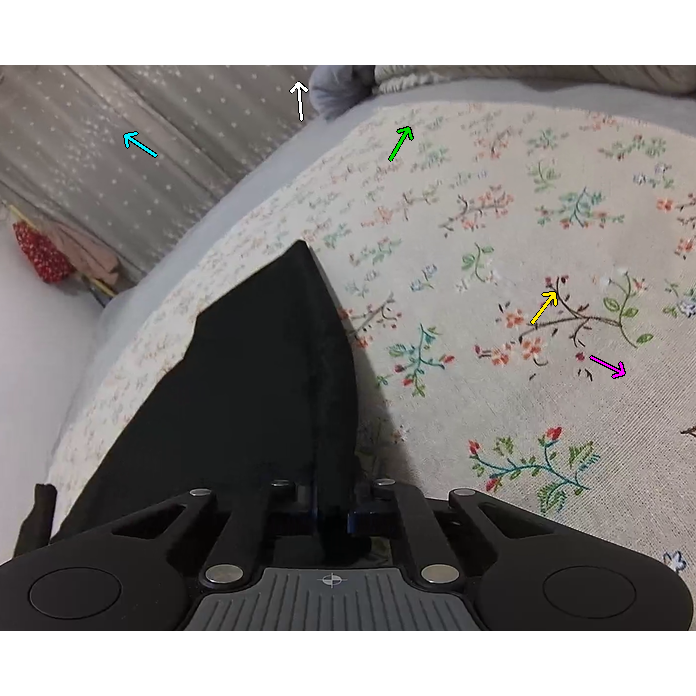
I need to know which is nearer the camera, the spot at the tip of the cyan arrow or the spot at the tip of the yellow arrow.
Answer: the spot at the tip of the yellow arrow
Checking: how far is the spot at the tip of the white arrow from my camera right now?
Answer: 181.5 cm
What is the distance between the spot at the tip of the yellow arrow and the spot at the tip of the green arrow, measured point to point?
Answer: 35.7 cm
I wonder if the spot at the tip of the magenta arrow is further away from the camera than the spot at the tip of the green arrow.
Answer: no
